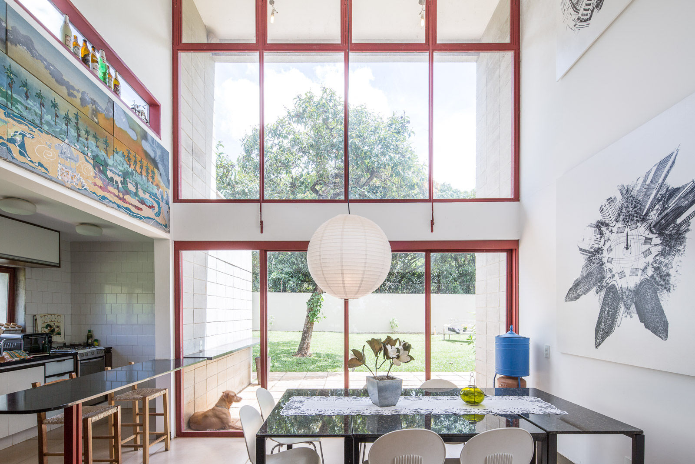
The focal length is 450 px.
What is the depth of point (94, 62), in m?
3.508
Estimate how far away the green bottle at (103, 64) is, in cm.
360.9
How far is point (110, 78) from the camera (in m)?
3.730
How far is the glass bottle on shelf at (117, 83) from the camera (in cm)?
384.0
